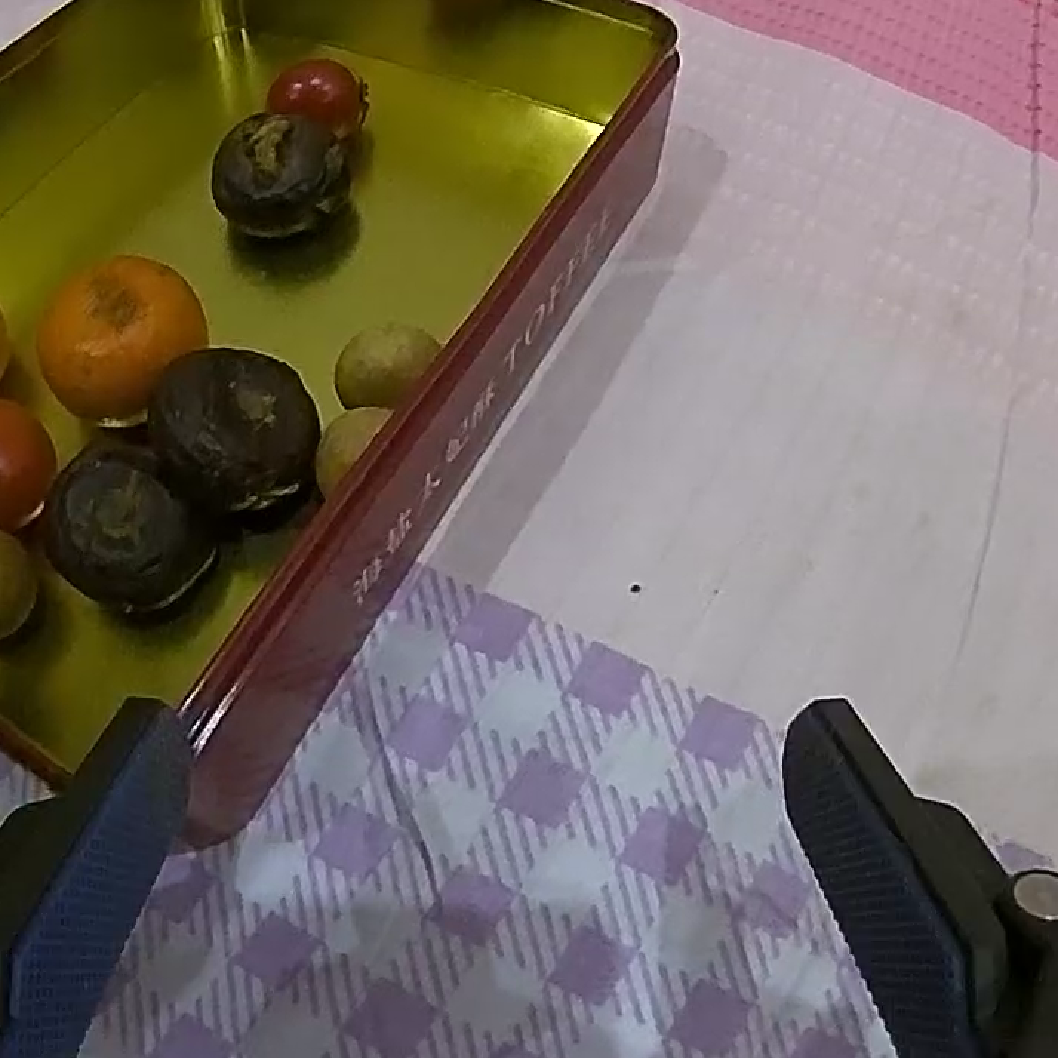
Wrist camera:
<question>Turning the picture 90 degrees anticlockwise into portrait, which half would hold the cloth @ (997, 393), the top or bottom?</question>
<answer>top</answer>
<question>To get the dark fruit @ (233, 420) more centred, should the arm rotate the camera a bit left?</question>
<answer>yes</answer>
